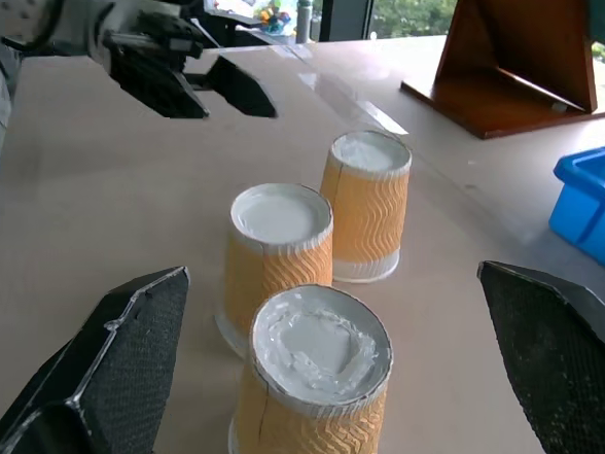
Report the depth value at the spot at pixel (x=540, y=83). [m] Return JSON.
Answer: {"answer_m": 0.568}
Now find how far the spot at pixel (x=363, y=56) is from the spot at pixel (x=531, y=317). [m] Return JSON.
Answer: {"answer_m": 0.667}
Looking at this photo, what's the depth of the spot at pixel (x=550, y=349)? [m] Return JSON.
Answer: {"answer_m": 0.073}
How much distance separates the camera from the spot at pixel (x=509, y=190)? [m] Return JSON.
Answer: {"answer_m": 0.389}
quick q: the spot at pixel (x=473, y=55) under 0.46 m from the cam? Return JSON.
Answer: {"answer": false}
